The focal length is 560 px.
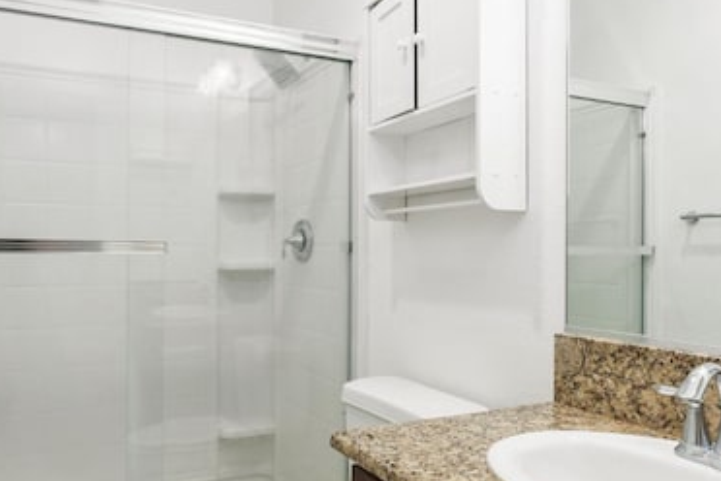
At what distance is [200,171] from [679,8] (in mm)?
1327

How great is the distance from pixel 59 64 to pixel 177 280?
2.52 ft

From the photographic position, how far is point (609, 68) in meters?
1.27

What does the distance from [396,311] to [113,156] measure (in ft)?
3.42

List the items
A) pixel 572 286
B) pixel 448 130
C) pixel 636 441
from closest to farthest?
pixel 636 441
pixel 572 286
pixel 448 130

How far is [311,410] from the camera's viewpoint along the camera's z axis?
207 cm

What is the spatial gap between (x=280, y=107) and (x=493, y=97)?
909 mm

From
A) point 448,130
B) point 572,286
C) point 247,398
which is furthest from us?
point 247,398

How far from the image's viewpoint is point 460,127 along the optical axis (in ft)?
5.26

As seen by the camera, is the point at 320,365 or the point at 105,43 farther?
the point at 320,365

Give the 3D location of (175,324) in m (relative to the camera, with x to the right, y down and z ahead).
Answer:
(-0.63, 0.28, 1.80)

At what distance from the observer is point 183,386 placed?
5.97 ft

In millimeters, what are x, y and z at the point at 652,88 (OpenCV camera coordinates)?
(544, -289, 1196)

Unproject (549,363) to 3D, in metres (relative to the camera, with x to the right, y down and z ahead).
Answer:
(0.42, 0.28, 1.35)

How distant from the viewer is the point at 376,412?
1.56 metres

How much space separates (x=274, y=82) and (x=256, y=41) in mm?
154

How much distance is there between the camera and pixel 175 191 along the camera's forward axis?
179 cm

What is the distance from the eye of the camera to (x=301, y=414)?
6.77ft

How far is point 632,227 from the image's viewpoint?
1.23 meters

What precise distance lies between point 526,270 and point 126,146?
124 cm

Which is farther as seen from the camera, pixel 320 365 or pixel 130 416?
pixel 320 365

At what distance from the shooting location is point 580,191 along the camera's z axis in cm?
133

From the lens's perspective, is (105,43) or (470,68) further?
(105,43)
